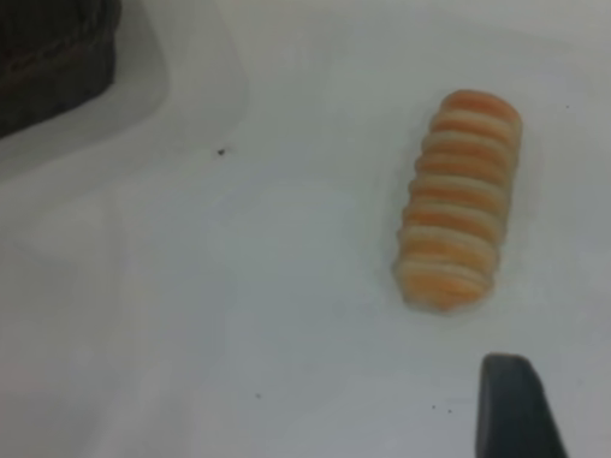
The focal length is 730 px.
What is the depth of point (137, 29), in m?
0.570
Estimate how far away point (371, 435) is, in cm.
43.9
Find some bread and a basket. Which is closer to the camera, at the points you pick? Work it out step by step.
Bread: pixel (457, 201), depth ≈ 44.5 cm
Basket: pixel (30, 27), depth ≈ 55.7 cm
Comparison: 44.5 < 55.7
Closer: bread
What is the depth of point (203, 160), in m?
0.522
